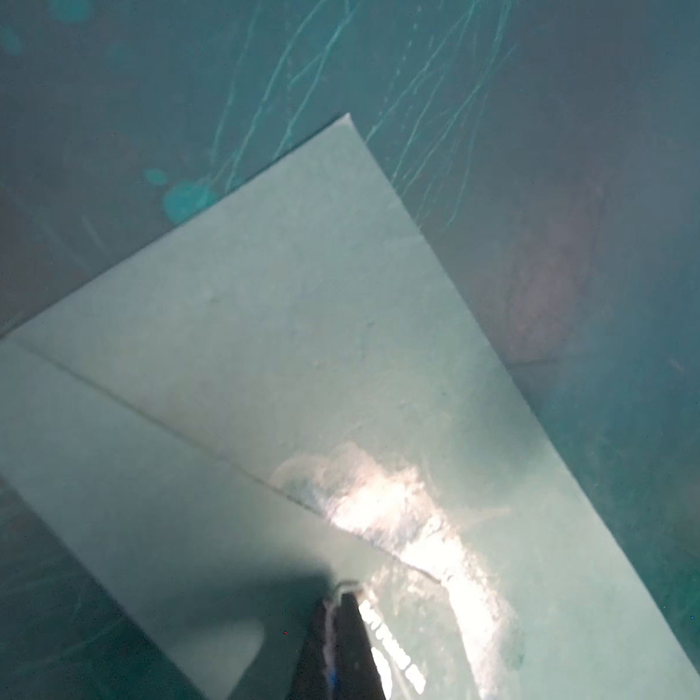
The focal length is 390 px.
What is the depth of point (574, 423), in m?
0.126
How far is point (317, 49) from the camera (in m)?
0.101
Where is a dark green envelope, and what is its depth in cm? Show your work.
Position in the image: (268, 339)
Edges: (155, 643), (527, 408)
Span in the image = √((527 − 155)² + (643 − 408)²) = 440 px
Physical span ≈ 11.2 cm
Distance = focal length × physical span / span in the image = 390 × 11.2 / 440 = 9.9 cm
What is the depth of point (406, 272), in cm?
10.8
